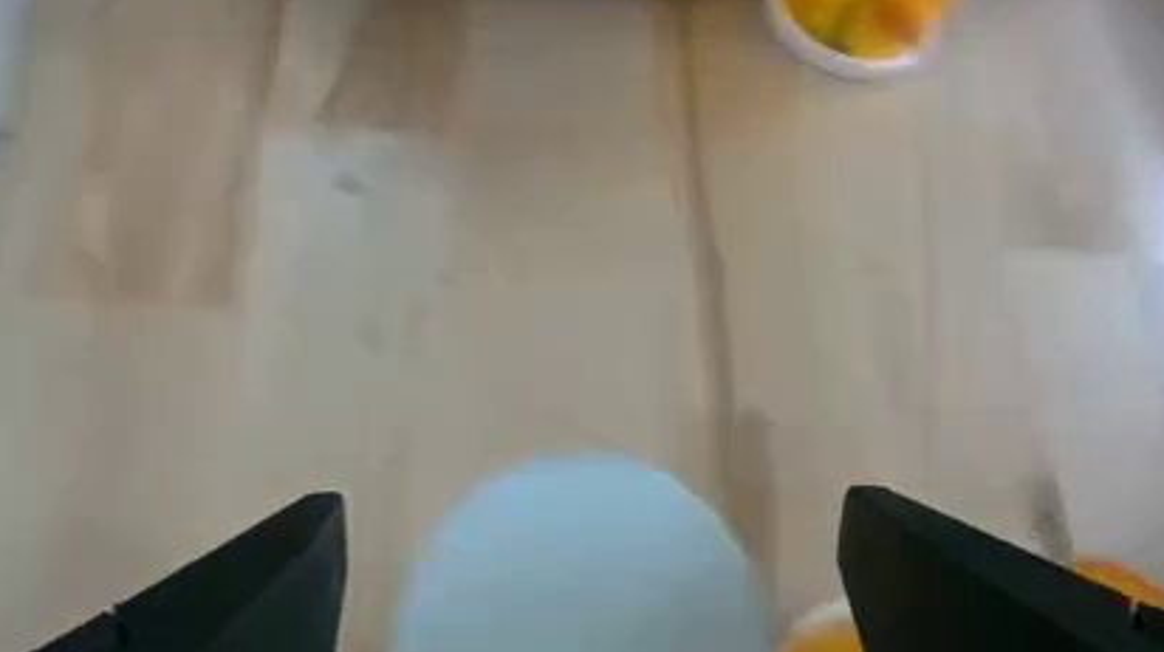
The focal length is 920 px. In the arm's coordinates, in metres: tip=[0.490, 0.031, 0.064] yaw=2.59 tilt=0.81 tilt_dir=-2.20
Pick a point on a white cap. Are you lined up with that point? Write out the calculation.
White cap: at (583, 642)
Where the gripper would land if lowered straight down: (608, 569)
Error right in the picture ≈ -0.004 m
Error up in the picture ≈ -0.009 m
Picture right, in the arm's axes = (cos(yaw), sin(yaw)) = (cos(2.59), sin(2.59)) = (-0.852, 0.524)
Picture up, in the arm's axes = (-sin(yaw), cos(yaw)) = (-0.524, -0.852)
Move = error right × picture right + error up × picture up = -0.004 × (-0.852, 0.524) + (-0.009) × (-0.524, -0.852) = (0.008, 0.006) m
Target = tip + move = (0.490, 0.031) + (0.008, 0.006) = (0.498, 0.037) m
Distance to move = √(0.008² + 0.006²) = 0.010 m
Lined up (within 0.02 m)? 0.010 < 0.02, so yes
